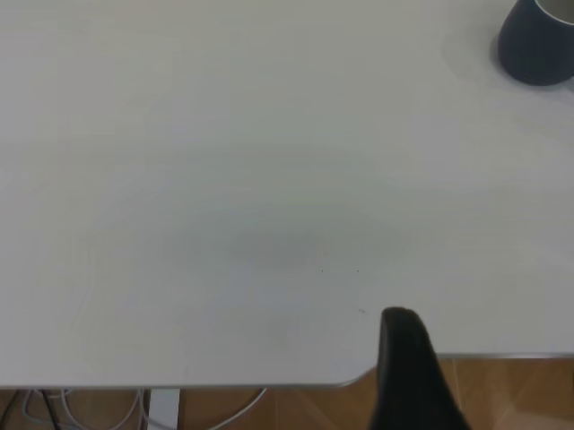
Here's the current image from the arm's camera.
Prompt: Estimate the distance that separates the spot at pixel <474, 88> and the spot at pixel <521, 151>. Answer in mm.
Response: 86 millimeters

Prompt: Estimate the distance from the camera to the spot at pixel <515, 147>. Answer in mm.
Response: 551 millimeters

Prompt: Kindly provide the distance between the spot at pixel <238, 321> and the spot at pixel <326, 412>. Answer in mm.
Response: 986 millimeters

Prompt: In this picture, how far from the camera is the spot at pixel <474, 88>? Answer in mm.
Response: 581 millimeters

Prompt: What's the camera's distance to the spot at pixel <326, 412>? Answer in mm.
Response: 1364 millimeters

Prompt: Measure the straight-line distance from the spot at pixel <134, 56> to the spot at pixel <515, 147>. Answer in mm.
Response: 401 millimeters

